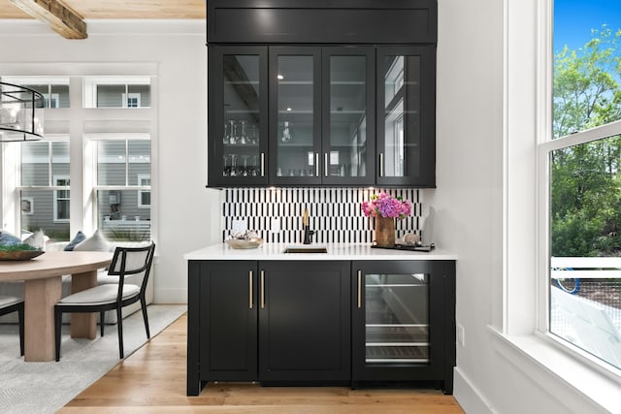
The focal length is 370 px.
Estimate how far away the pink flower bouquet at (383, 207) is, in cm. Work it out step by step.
Edge pixels: (361, 203), (411, 207)
Actual span ≈ 35.5 cm
Apparent span = √((411 - 361)² + (207 - 203)²) = 50 px
Depth = focal length × actual span / apparent span = 370 × 35.5 / 50 = 262.7 cm
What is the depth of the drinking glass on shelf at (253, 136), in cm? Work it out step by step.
Edge pixels: (253, 124), (253, 145)
Actual span ≈ 15.1 cm
Apparent span = 145 - 124 = 21 px
Depth = focal length × actual span / apparent span = 370 × 15.1 / 21 = 266.0 cm
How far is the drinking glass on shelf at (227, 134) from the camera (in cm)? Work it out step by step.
Edge pixels: (228, 121), (226, 144)
Actual span ≈ 16.5 cm
Apparent span = √((228 - 226)² + (144 - 121)²) = 23 px
Depth = focal length × actual span / apparent span = 370 × 16.5 / 23 = 265.4 cm
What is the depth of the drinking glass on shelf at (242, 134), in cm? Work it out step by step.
Edge pixels: (240, 121), (245, 144)
Actual span ≈ 16.8 cm
Apparent span = √((245 - 240)² + (144 - 121)²) = 24 px
Depth = focal length × actual span / apparent span = 370 × 16.8 / 24 = 259.0 cm
